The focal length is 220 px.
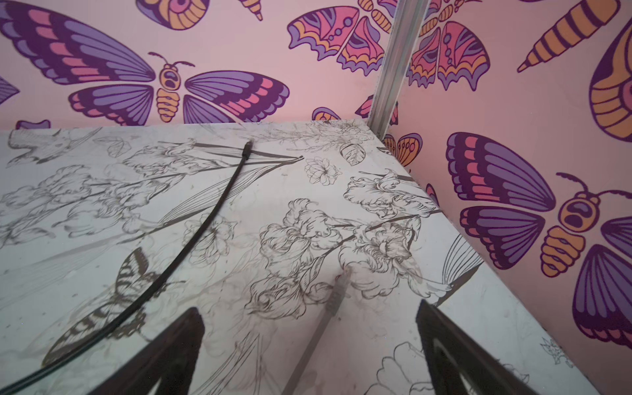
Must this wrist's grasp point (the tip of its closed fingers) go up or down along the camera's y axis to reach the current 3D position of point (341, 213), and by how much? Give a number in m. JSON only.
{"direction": "up", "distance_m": 0.026}

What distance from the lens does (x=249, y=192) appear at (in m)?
0.293

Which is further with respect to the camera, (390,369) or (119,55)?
(119,55)

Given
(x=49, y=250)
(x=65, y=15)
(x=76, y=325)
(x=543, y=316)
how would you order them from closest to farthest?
(x=76, y=325) < (x=49, y=250) < (x=543, y=316) < (x=65, y=15)

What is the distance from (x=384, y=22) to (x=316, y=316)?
1.463 feet

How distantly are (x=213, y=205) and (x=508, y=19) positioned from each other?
15.60 inches

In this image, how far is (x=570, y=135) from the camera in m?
0.213

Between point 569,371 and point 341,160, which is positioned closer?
point 569,371

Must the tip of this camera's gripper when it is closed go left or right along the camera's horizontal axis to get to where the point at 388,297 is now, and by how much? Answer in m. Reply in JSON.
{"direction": "right", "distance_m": 0.076}

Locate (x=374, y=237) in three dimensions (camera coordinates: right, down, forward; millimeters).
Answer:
(75, 50, 261)

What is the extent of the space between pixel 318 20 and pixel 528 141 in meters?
0.331

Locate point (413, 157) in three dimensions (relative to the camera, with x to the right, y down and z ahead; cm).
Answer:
(19.6, -6.1, 42.1)

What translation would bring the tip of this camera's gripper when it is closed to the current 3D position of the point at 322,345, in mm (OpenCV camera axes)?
(11, 64, 84)

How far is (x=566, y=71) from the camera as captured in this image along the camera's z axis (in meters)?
0.210

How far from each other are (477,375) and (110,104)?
509 millimetres

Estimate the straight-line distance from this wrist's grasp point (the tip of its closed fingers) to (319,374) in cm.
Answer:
10.4

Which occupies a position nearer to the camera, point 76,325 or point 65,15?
point 76,325

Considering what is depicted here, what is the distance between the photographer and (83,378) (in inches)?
5.96

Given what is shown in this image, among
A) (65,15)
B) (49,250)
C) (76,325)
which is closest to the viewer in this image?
(76,325)

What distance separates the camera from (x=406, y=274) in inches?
9.11

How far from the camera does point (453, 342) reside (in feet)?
0.241

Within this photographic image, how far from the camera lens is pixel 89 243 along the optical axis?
22.0 centimetres

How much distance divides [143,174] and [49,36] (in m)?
0.215

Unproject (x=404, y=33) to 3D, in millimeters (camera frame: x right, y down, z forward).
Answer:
(163, -256, 383)

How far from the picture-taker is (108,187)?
0.897 ft

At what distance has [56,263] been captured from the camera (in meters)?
0.202

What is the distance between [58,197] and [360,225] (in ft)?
1.155
